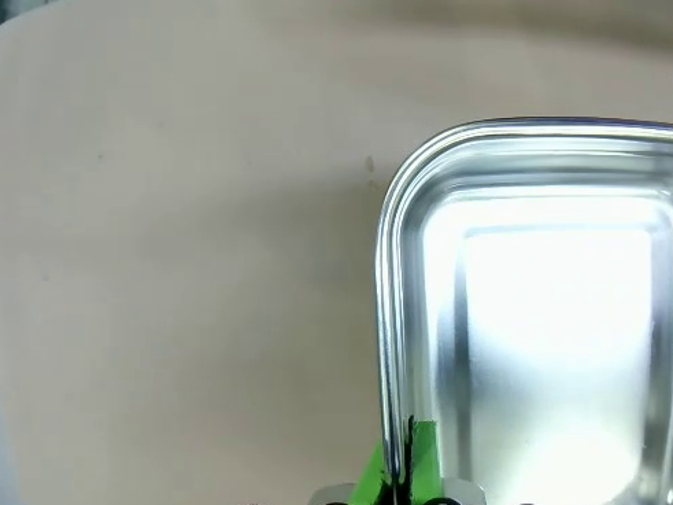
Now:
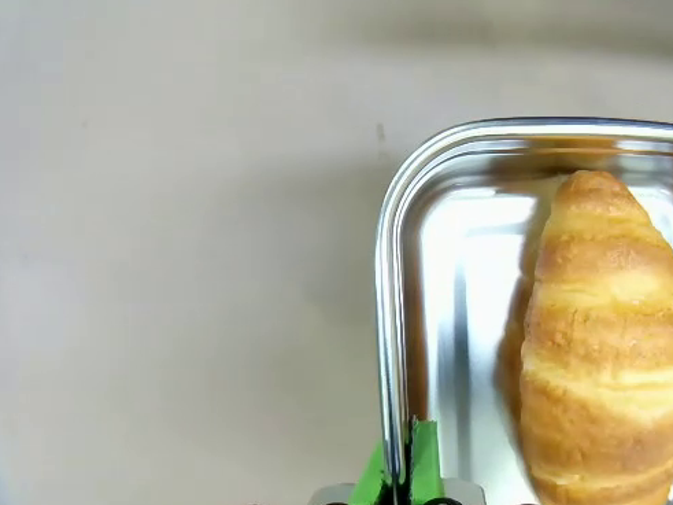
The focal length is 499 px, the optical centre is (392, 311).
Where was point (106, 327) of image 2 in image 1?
[121, 341]
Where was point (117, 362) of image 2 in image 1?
[132, 374]
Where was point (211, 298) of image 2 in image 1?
[219, 314]
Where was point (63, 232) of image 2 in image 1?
[81, 255]
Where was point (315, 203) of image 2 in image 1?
[311, 228]
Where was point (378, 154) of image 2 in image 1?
[368, 182]
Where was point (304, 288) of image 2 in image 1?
[303, 304]
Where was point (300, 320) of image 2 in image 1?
[300, 333]
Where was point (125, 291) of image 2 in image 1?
[139, 309]
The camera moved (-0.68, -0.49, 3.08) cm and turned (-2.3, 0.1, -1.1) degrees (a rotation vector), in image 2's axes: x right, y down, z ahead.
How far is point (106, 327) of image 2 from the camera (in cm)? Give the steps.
Match in image 1: (121, 341)
Lens distortion: too large to triangulate
Depth ≈ 28.2 cm
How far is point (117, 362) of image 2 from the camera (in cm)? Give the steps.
Match in image 1: (132, 374)
Lens distortion: too large to triangulate
Depth ≈ 28.6 cm
